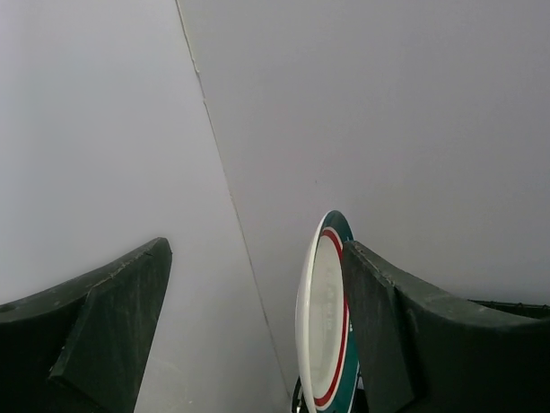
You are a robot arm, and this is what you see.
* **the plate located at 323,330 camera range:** 13.9in.
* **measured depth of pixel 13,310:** 2.9in.
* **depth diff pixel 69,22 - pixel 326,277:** -4.8in.
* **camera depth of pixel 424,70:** 12.2in.
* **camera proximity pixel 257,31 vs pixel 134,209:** Pixel 134,209.
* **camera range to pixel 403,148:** 13.5in.
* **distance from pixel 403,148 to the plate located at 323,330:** 7.7in.
